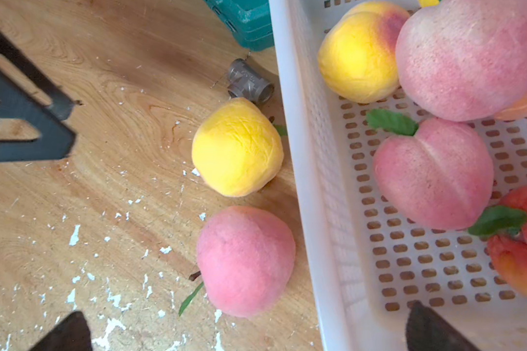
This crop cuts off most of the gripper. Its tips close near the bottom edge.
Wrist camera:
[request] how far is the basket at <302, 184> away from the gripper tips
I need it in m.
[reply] 0.112 m
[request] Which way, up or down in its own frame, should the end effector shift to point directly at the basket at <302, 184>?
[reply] down
